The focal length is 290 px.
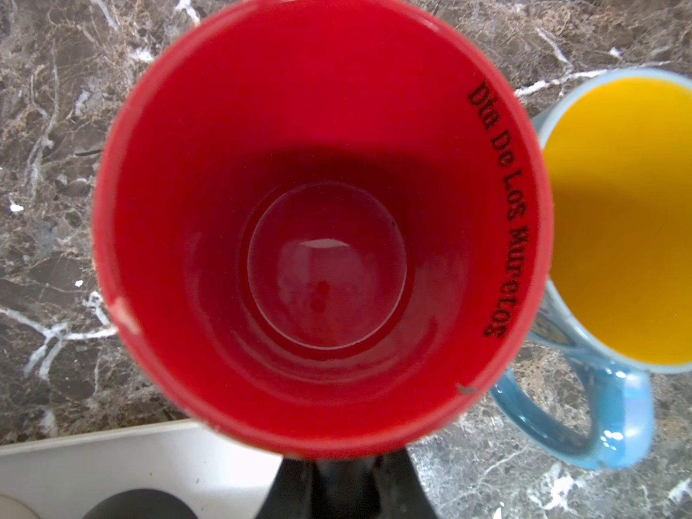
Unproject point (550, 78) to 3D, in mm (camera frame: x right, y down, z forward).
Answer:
(152, -126, 214)

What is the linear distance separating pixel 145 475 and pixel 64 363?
0.258 feet

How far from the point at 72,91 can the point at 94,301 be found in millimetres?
125

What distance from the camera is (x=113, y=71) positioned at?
0.610 ft

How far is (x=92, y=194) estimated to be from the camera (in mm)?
181

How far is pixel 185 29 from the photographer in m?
0.192

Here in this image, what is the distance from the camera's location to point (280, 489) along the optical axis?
0.060 m

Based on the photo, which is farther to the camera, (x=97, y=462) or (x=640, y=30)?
(x=640, y=30)

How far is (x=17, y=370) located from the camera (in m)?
0.171

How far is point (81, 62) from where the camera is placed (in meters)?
0.185

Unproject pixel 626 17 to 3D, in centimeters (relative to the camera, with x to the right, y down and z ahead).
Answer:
(21.8, -17.6, 22.3)

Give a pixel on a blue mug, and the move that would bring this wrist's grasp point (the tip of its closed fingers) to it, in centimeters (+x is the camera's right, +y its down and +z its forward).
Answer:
(651, 225), offset (12.2, -6.2, 1.9)

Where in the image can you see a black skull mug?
[322,225]

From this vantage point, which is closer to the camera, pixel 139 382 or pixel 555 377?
pixel 139 382

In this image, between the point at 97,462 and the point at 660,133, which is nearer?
the point at 660,133

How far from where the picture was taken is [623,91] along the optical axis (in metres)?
0.089

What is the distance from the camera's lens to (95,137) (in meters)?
0.183

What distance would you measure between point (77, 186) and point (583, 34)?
37.0 centimetres

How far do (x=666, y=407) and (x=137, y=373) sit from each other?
1.178 feet
